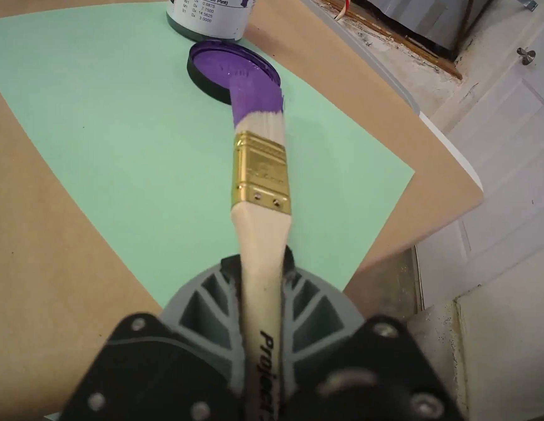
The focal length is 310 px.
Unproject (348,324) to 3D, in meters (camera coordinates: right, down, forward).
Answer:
(0.020, 0.030, 0.081)

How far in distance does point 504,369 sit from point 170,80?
98.0cm

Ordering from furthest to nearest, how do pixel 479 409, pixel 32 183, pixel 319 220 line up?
pixel 479 409 → pixel 319 220 → pixel 32 183

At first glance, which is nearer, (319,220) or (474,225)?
(319,220)

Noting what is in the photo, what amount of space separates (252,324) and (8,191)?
11.2 cm

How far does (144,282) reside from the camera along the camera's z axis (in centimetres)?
11.8

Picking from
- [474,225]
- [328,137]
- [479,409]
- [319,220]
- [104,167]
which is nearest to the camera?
[104,167]

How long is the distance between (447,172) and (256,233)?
0.785 feet

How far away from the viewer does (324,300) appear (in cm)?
9.3

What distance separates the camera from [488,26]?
130.9 centimetres

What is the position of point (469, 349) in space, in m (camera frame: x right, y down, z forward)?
(0.577, 0.411, 0.843)

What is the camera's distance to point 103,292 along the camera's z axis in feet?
0.357

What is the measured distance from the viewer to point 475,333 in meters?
0.853

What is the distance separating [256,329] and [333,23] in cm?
42.6

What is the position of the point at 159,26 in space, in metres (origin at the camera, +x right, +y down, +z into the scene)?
(-0.093, -0.153, 0.229)

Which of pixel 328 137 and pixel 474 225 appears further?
pixel 474 225

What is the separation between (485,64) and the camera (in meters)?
1.284

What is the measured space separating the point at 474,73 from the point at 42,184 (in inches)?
69.49

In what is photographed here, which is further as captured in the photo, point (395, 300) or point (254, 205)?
point (395, 300)

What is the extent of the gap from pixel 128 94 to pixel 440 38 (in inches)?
67.74

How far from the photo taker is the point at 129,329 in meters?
0.075

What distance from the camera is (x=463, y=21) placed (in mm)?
1305

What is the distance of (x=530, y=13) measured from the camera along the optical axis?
1032 mm
